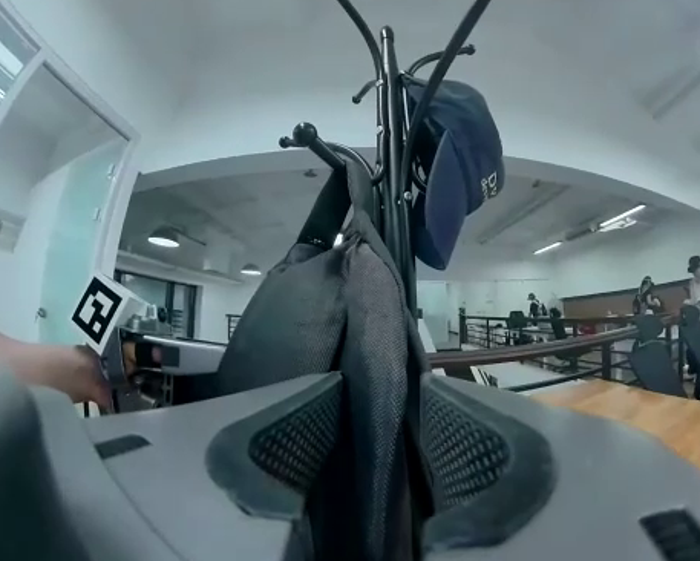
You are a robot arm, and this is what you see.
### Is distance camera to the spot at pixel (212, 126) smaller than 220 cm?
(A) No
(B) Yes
B

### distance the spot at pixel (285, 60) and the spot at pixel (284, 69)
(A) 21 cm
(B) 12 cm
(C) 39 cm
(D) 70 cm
B

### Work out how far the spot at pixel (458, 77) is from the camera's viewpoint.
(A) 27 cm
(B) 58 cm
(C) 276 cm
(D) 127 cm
D

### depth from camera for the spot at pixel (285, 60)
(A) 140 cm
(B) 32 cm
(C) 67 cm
A

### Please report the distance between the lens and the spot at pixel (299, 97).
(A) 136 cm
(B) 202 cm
A

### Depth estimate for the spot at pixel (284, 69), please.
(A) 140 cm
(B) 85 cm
A

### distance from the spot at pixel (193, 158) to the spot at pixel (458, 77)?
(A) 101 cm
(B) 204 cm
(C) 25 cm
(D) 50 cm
B

